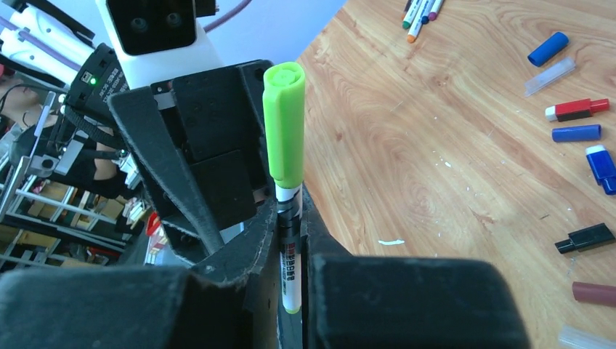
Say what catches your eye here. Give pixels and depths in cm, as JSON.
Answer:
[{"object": "green pen", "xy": [290, 279], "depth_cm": 14.1}]

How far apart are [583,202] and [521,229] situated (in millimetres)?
47

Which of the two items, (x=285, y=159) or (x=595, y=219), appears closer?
(x=285, y=159)

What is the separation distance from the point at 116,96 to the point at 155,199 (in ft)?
0.19

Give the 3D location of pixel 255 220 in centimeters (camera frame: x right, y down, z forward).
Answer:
(-1.9, 1.8, 11.8)

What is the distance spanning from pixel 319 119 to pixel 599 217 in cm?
41.2

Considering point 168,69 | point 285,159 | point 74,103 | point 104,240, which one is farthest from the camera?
point 104,240

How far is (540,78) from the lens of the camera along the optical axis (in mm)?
298

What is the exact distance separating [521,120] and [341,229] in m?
0.23

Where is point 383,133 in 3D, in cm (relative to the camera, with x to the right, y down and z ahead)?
(10.9, -5.5, 43.6)

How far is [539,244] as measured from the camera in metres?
0.25

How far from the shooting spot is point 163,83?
0.18m

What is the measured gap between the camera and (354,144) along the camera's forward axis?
46.9 cm

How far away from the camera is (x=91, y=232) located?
4053mm

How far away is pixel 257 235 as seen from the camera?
0.10 metres

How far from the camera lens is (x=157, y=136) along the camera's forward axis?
15.9cm

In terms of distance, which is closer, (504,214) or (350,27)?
(504,214)

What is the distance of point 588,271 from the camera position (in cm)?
22.3
